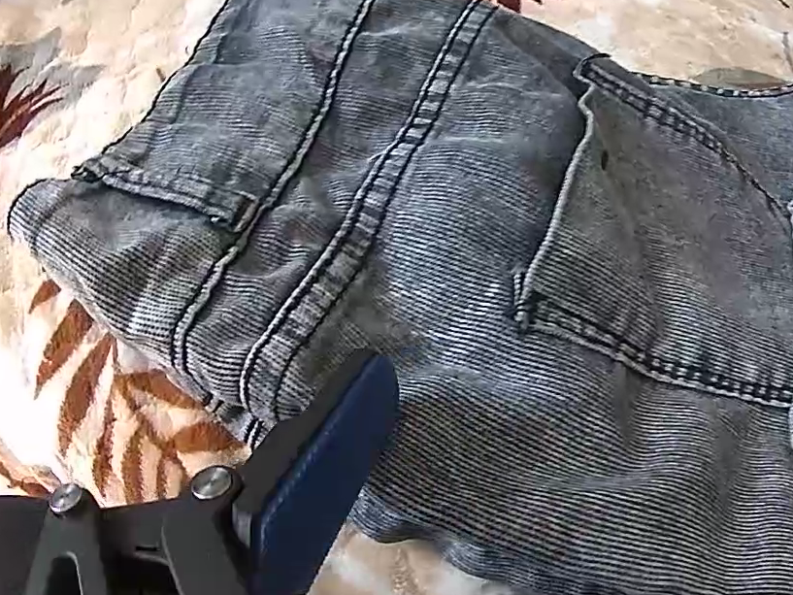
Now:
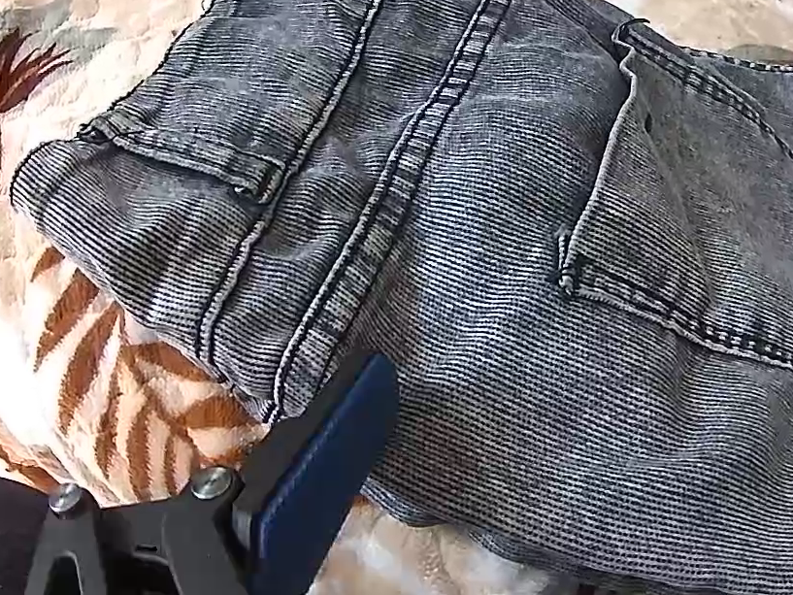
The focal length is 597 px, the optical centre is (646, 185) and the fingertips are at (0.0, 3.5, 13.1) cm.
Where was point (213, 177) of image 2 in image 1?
[192, 209]
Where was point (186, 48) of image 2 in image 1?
[171, 96]
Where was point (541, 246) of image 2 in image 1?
[498, 282]
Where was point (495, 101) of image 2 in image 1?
[456, 143]
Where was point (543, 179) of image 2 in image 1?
[500, 219]
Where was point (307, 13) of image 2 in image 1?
[282, 58]
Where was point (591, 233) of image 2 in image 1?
[545, 271]
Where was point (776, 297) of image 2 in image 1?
[726, 328]
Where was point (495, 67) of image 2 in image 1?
[458, 108]
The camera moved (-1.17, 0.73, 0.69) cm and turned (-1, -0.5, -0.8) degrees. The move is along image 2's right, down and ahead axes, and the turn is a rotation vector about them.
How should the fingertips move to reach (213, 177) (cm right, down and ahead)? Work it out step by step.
Match in image 1: (192, 209)
Lens distortion: too large to triangulate
Depth by eye ≈ 11.4 cm
Right of the camera ≈ -10.2 cm
Down from the camera ≈ -0.2 cm
From the fingertips = (right, down, depth) − fingertips = (-10.2, -0.2, 11.4) − (0.0, 3.5, 13.1) = (-10.2, -3.7, -1.7) cm
Between the fingers? no
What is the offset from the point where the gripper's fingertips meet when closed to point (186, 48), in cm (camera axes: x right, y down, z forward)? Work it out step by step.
Match in image 1: (171, 96)
Lens distortion: too large to triangulate
Depth by eye ≈ 14.3 cm
Right of the camera ≈ -14.5 cm
Down from the camera ≈ -4.3 cm
From the fingertips = (right, down, depth) − fingertips = (-14.5, -4.3, 14.3) − (0.0, 3.5, 13.1) = (-14.5, -7.8, 1.2) cm
Between the fingers? no
